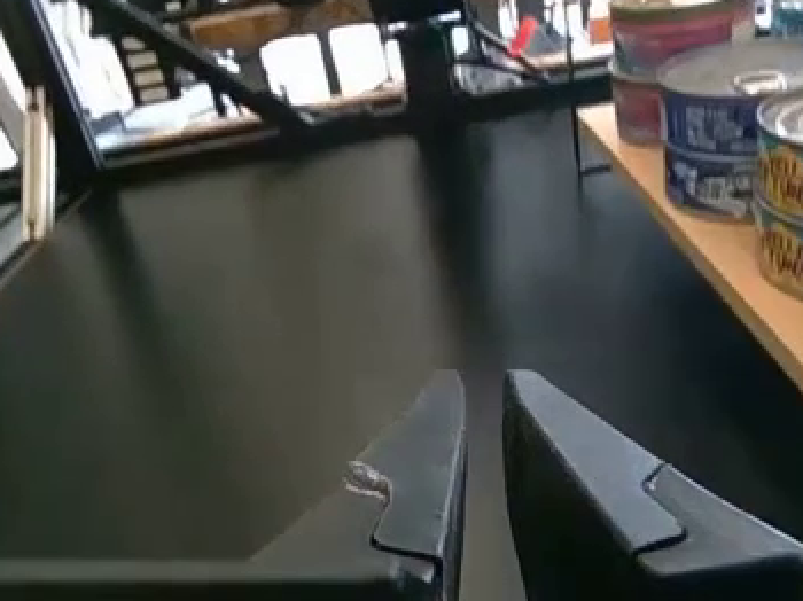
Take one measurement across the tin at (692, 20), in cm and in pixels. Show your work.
Real size: about 7.5 cm
Edge pixels: (613, 36), (753, 8)
Size in the image = sqrt((753 - 613)^2 + (36 - 8)^2) = 143 px
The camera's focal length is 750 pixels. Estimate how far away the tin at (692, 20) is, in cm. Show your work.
Depth = focal length * real size / size in the image = 750 * 7.5 / 143 = 39.3 cm
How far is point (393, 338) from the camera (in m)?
0.409
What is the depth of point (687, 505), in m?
0.066
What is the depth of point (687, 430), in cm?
30.8
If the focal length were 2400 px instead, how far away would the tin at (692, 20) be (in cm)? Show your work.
Depth = focal length * real size / size in the image = 2400 * 7.5 / 143 = 125.9 cm
